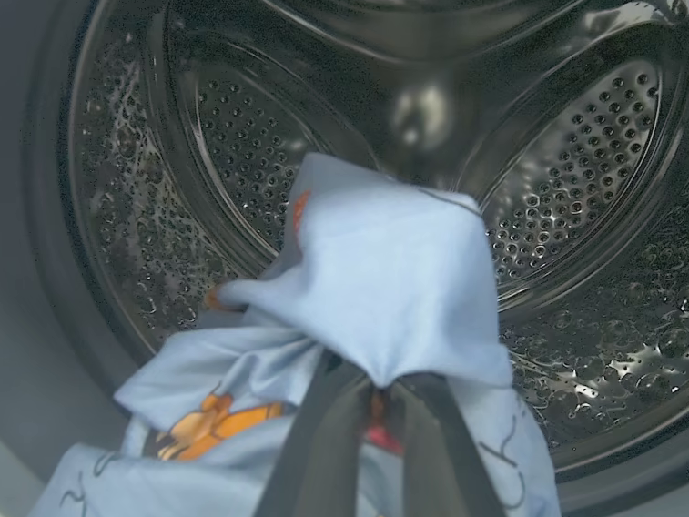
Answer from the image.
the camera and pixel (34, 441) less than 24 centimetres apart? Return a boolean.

True

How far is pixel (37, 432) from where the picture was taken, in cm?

Roughly 18.3 centimetres

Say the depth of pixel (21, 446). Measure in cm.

Roughly 17.2 centimetres

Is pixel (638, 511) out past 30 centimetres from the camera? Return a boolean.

False

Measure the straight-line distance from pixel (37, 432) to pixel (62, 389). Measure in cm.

Roughly 2.8 centimetres

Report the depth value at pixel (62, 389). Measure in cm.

Roughly 20.9 centimetres

